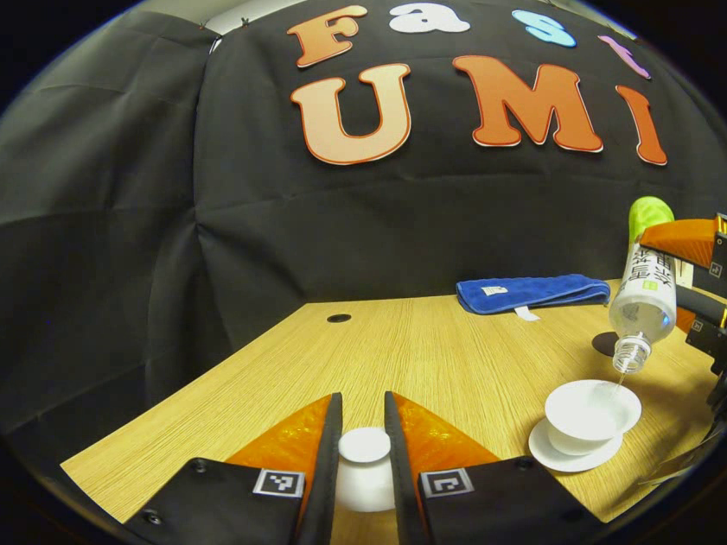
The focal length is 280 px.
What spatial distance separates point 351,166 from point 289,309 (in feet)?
1.504

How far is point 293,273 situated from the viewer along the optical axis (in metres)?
0.710

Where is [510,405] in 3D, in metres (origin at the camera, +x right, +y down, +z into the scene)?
(0.158, 0.159, 0.233)

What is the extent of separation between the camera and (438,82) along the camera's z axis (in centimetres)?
50.6

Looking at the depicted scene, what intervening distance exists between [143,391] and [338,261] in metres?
0.593

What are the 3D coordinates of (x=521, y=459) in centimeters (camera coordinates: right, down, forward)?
(5.6, 7.4, 6.3)

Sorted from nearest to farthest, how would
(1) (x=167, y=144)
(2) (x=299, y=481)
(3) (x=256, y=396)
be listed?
(2) (x=299, y=481), (3) (x=256, y=396), (1) (x=167, y=144)

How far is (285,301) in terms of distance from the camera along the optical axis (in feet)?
2.405

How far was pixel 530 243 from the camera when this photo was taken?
577 millimetres

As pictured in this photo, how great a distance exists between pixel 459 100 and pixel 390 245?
451 mm

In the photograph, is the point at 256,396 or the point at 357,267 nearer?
the point at 256,396

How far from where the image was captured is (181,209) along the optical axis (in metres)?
0.565

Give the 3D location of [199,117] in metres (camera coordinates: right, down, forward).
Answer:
(-0.464, -0.511, 0.568)

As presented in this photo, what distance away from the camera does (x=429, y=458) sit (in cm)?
8.2

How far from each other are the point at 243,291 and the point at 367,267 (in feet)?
1.132

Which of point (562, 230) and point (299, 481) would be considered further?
point (562, 230)

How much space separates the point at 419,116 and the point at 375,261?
1.385ft

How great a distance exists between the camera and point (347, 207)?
0.644 m

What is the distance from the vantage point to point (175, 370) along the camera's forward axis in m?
0.496

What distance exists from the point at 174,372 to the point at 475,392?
61.5 cm

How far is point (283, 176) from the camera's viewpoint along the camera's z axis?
0.632 metres

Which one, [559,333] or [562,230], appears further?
[562,230]

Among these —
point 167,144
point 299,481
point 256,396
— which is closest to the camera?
point 299,481
